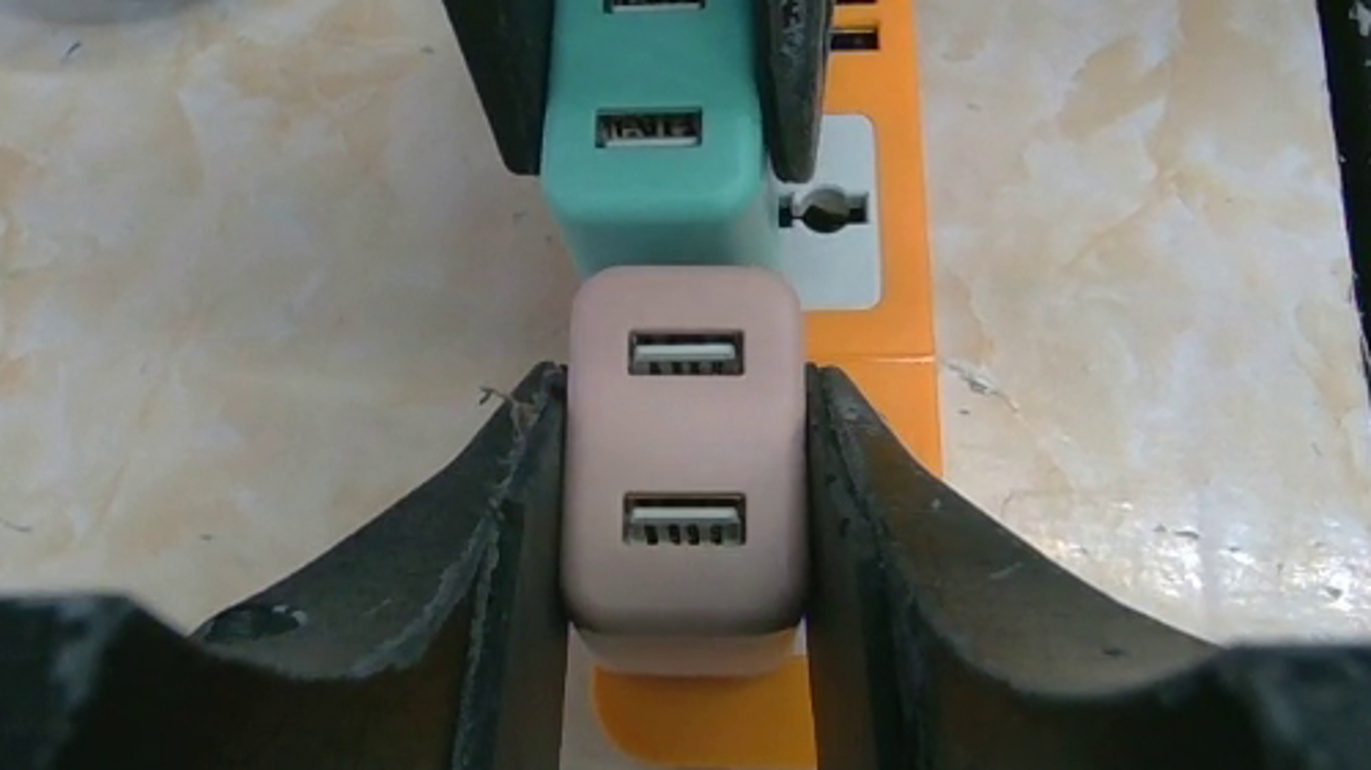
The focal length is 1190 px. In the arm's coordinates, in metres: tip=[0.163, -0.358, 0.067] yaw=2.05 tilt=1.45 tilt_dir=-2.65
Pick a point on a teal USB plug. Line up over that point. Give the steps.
Teal USB plug: pixel (656, 184)
Spot straight below the gripper: (688, 400)
Offset right in the picture: about 0.001 m
Offset up in the picture: about 0.012 m
Picture right, in the arm's axes = (cos(yaw), sin(yaw)) = (cos(2.05), sin(2.05)) = (-0.461, 0.887)
Picture up, in the arm's axes = (-sin(yaw), cos(yaw)) = (-0.887, -0.461)
Move = offset right * picture right + offset up * picture up = 0.001 * (-0.461, 0.887) + 0.012 * (-0.887, -0.461) = (-0.011, -0.005) m
Goal = tip + move = (0.163, -0.358) + (-0.011, -0.005) = (0.152, -0.363) m
Length of the move = sqrt((-0.011)^2 + (-0.005)^2) = 0.012 m
Lined up before the move (within 0.02 m)? 0.012 < 0.02, so yes
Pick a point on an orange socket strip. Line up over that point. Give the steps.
Orange socket strip: pixel (681, 724)
Spot straight below the gripper: (688, 400)
Offset right in the picture: about -0.005 m
Offset up in the picture: about -0.035 m
Picture right, in the arm's axes = (cos(yaw), sin(yaw)) = (cos(2.05), sin(2.05)) = (-0.461, 0.887)
Picture up, in the arm's axes = (-sin(yaw), cos(yaw)) = (-0.887, -0.461)
Move = offset right * picture right + offset up * picture up = -0.005 * (-0.461, 0.887) + (-0.035) * (-0.887, -0.461) = (0.033, 0.012) m
Goal = tip + move = (0.163, -0.358) + (0.033, 0.012) = (0.196, -0.346) m
Length of the move = sqrt(0.033^2 + 0.012^2) = 0.035 m
Lined up before the move (within 0.02 m)? 0.035 >= 0.02, so no
